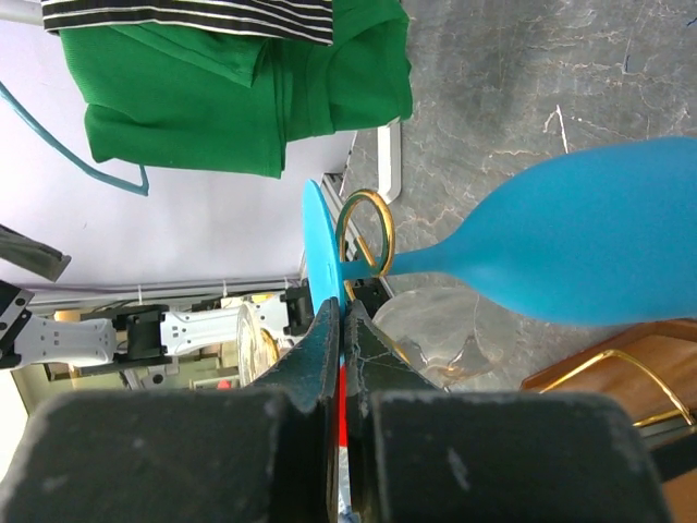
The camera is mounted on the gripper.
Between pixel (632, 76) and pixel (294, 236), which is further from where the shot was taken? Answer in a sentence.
Of pixel (294, 236) and pixel (632, 76), the one sitting further away is pixel (294, 236).
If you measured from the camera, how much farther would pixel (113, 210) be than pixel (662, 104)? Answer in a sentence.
How much farther pixel (113, 210) is than pixel (662, 104) from the camera: 45.6 centimetres.
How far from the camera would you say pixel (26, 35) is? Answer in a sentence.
The camera depth at pixel (26, 35) is 54.2 centimetres.
